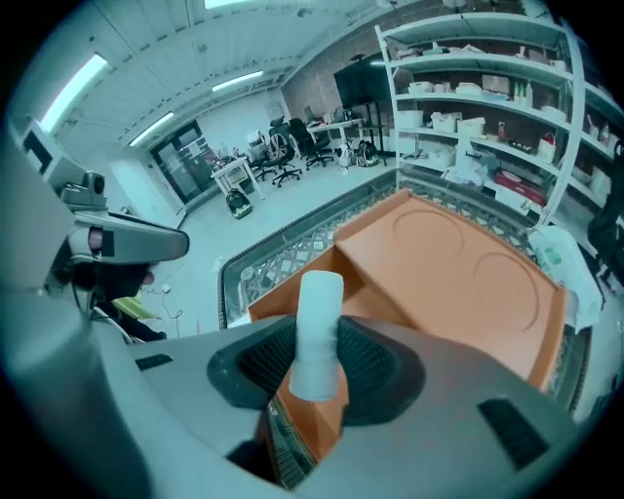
At what distance from the camera does pixel (x=342, y=267) appear? About 0.6 ft
is pixel (x=274, y=230) further away than 2 ft from cam
(yes/no) Yes
From pixel (x=361, y=191), how far is pixel (x=274, y=230)? About 4.5 ft
dist pixel (x=439, y=150) to pixel (x=429, y=167)? About 1.6 ft
